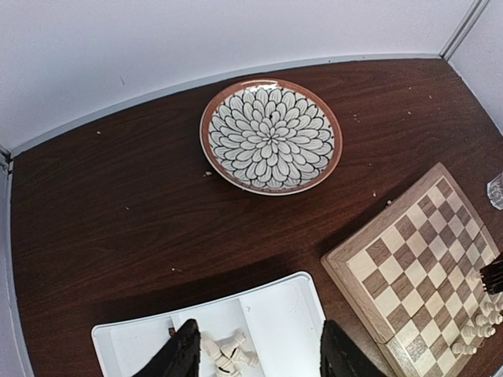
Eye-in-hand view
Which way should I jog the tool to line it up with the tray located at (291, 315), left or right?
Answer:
Right
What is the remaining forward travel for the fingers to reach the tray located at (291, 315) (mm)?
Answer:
153 millimetres
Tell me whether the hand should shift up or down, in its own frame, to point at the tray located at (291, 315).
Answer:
Down
